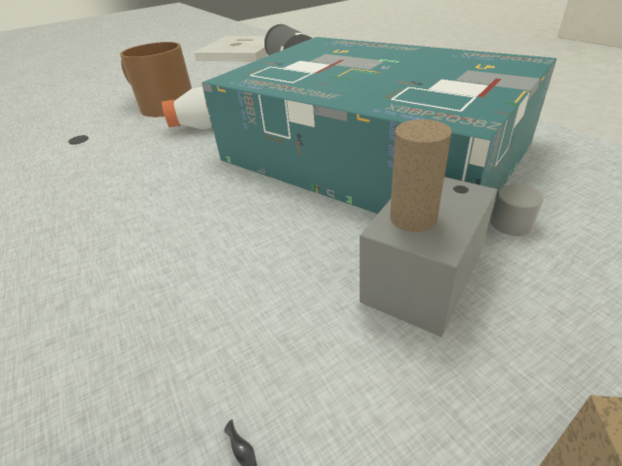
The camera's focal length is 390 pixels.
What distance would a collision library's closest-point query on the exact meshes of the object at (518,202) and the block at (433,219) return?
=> 3.3 centimeters
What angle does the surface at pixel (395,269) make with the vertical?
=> 0 degrees
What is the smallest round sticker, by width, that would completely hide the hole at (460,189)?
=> 0.9 centimeters
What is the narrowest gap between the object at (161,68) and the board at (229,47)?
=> 18.0 centimeters
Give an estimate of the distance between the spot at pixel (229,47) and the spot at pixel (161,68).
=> 28.9 centimeters
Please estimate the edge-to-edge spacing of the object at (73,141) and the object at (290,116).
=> 19.6 centimeters
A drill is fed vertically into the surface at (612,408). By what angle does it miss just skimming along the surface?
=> 90 degrees
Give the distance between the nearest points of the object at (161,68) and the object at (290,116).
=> 15.3 centimeters
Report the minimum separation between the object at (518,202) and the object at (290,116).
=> 0.5 centimeters
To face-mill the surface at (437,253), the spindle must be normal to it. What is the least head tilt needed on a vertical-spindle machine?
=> 0 degrees
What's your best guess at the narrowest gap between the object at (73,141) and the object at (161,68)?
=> 7.9 centimeters
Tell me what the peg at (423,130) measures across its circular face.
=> 2.6 centimeters
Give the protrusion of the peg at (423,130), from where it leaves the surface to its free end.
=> 5.2 centimeters
